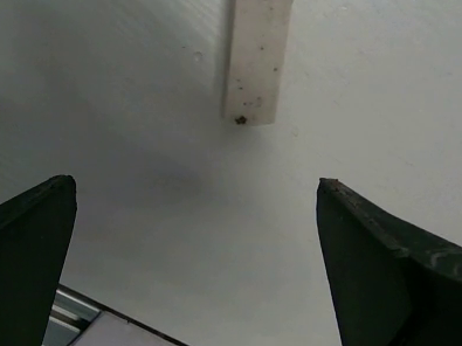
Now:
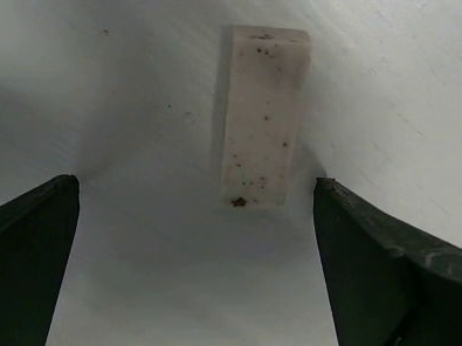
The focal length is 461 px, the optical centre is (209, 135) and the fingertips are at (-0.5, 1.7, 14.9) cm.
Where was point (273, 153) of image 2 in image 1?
[266, 77]
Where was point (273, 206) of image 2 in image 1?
[267, 122]
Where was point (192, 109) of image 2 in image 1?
[200, 48]
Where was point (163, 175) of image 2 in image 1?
[176, 107]
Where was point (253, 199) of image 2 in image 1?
[251, 116]
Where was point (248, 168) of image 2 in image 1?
[248, 90]
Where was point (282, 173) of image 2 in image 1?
[273, 93]
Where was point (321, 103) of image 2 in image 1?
[299, 39]
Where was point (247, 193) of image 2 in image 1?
[247, 112]
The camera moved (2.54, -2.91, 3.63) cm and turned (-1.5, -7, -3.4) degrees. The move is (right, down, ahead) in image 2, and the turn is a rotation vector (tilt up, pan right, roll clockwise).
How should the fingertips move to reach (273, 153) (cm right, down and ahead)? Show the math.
Match in image 1: (266, 77)
Lens distortion: small
With the camera's turn undone = (266, 77) rotated by (1.5, 7, 3.4) degrees = (328, 68)
Disparity in y = 68 - 153 = -85 px
Pixels from centre = 68 - 135 = -67 px
Depth = (focal length * move down - pixels from centre * move ahead) / disparity = (461 * (-2.91) - (-67) * 3.63) / (-85) = (-1341.51 - (-243.21)) / (-85) = -1098.3 / (-85) = 12.9 cm
Right of the camera = (x - centre x) * depth / focal length = (273 - 209) * 12.9 / 461 = 1.8 cm
Down from the camera = (y - centre y) * depth / focal length = (153 - 135) * 12.9 / 461 = 0.5 cm
Offset = (right, down, depth) - fingertips = (1.8, 0.5, 12.9) - (-0.5, 1.7, 14.9) = (2.3, -1.2, -2.0) cm
Between the fingers? no
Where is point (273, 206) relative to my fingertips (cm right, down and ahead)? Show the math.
Match in image 1: (267, 122)
Lens distortion: small
With the camera's turn undone = (267, 122) rotated by (1.5, 7, 3.4) degrees = (327, 115)
Disparity in y = 115 - 206 = -91 px
Pixels from centre = 115 - 135 = -20 px
Depth = (focal length * move down - pixels from centre * move ahead) / disparity = (461 * (-2.91) - (-20) * 3.63) / (-91) = (-1341.51 - (-72.6)) / (-91) = -1268.91 / (-91) = 13.9 cm
Right of the camera = (x - centre x) * depth / focal length = (273 - 209) * 13.9 / 461 = 1.9 cm
Down from the camera = (y - centre y) * depth / focal length = (206 - 135) * 13.9 / 461 = 2.1 cm
Offset = (right, down, depth) - fingertips = (1.9, 2.1, 13.9) - (-0.5, 1.7, 14.9) = (2.4, 0.4, -1.0) cm
Between the fingers? maybe
